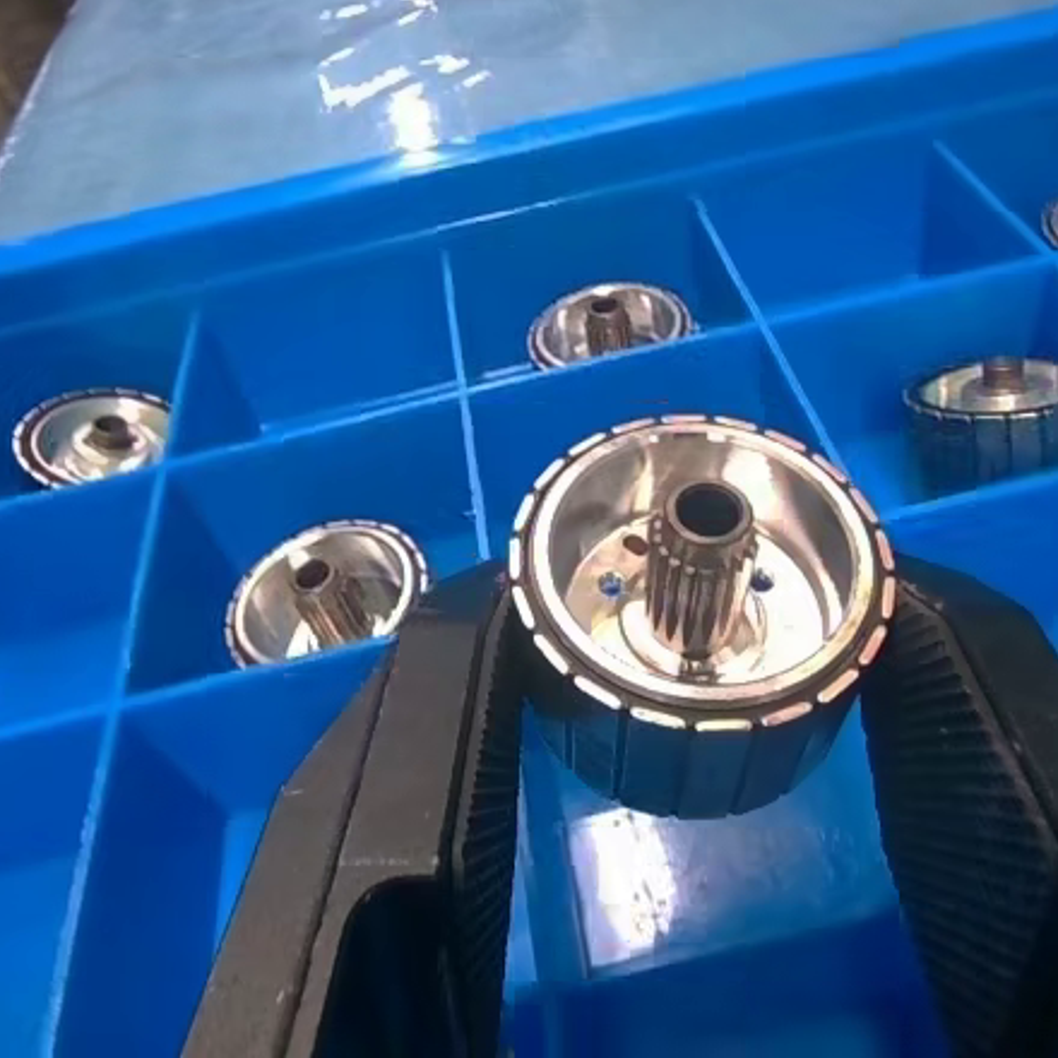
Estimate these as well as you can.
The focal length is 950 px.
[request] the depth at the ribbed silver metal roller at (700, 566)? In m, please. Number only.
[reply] 0.083
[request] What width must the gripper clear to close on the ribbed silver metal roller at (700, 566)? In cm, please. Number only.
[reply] 3.3
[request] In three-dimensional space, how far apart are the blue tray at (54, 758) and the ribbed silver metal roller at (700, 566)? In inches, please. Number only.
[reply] 3.8
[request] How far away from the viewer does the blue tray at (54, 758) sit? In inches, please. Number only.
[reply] 5.0
